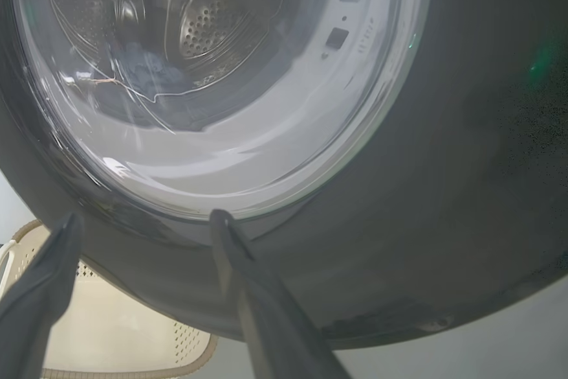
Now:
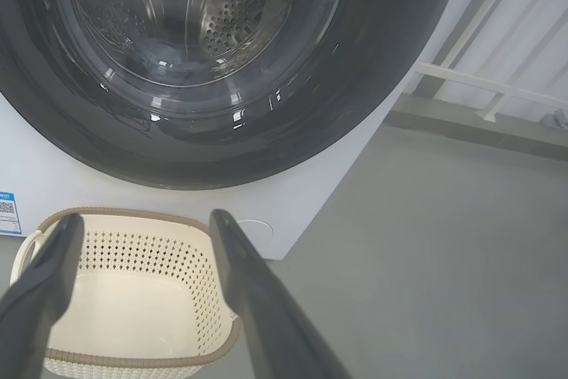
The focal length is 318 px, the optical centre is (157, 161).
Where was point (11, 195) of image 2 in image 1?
out of view
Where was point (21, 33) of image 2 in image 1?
out of view
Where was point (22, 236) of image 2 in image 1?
out of view
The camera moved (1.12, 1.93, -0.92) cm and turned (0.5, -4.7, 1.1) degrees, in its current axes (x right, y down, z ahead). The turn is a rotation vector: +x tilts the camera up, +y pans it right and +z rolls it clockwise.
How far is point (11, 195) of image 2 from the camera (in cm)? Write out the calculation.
Match in image 1: out of view, so can't triangulate
Estimated depth ≈ 49.3 cm
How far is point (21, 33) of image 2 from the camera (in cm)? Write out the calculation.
Match in image 1: out of view, so can't triangulate
Estimated depth ≈ 32.1 cm
